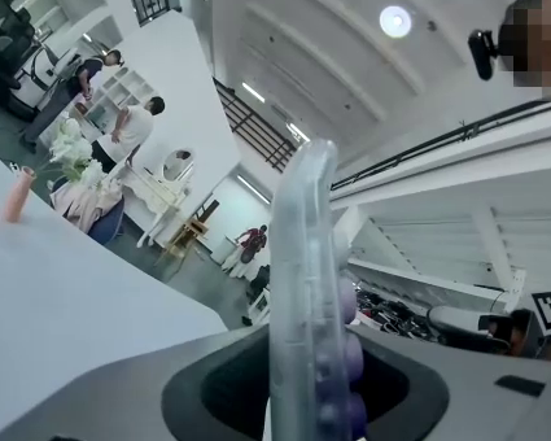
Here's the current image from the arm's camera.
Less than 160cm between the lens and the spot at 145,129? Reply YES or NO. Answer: NO
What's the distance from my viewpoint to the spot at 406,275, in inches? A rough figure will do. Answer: around 47in
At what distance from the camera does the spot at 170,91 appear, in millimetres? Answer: around 2859mm
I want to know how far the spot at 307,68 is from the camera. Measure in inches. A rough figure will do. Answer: around 208in
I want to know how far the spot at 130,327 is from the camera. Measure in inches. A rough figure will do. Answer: around 17in
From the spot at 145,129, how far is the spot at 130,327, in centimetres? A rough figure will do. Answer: around 249cm
